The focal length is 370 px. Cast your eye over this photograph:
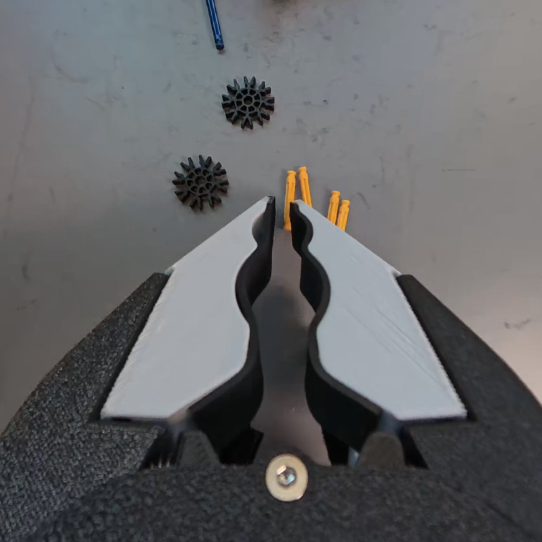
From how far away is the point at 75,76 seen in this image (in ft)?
0.52

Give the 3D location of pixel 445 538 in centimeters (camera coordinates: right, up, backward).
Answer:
(2.2, -3.3, -4.8)

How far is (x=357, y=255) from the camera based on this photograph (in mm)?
103

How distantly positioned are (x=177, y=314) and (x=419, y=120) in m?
0.14

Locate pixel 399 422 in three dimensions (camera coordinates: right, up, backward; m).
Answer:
(0.022, -0.026, -0.065)

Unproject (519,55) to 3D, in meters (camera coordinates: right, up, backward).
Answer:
(0.116, 0.101, -0.159)

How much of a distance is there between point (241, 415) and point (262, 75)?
5.66 inches

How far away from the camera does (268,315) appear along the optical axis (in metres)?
0.15

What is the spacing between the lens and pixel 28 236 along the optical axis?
0.510 feet

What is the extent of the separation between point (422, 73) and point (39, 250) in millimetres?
184

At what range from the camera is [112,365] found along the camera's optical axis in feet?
0.25

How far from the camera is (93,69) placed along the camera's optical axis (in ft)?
0.52

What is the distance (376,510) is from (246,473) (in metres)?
0.02

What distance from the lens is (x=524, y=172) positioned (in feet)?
0.51

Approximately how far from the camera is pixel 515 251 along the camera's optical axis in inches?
6.05

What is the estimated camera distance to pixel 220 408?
0.231 feet

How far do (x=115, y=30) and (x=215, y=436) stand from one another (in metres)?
0.18
